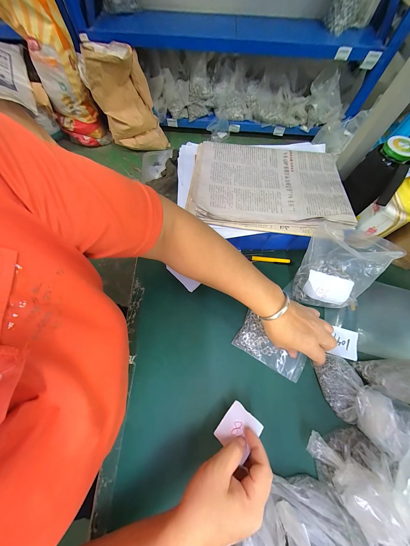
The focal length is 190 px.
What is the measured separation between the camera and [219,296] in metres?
0.38

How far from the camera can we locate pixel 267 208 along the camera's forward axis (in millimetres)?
339

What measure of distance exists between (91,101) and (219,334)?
217.8 cm

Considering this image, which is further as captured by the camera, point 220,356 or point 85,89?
point 85,89

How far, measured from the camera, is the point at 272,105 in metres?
1.41

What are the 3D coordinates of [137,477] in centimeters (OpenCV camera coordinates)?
(-9.6, 29.1, 27.2)

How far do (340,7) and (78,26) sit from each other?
5.426 feet

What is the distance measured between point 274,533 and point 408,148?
565 millimetres

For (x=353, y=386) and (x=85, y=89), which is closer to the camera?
(x=353, y=386)

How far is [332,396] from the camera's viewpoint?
30.5cm

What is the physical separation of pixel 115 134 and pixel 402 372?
2.18 metres

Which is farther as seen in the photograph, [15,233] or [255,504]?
[255,504]

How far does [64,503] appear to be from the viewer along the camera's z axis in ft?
0.56

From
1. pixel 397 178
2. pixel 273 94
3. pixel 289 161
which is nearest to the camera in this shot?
pixel 397 178

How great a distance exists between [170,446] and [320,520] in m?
0.21

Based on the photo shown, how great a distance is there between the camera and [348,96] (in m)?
1.37

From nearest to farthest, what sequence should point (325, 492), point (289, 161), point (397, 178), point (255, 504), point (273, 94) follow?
point (255, 504) < point (325, 492) < point (397, 178) < point (289, 161) < point (273, 94)

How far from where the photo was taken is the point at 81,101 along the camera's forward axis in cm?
155.7

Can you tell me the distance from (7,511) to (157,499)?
0.657 feet

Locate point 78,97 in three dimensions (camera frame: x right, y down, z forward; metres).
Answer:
(-1.014, -1.412, 1.536)

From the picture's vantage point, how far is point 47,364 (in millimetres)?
163

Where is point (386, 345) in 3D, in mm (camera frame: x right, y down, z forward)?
(335, 133, 353)

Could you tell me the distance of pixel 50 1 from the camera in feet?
3.80
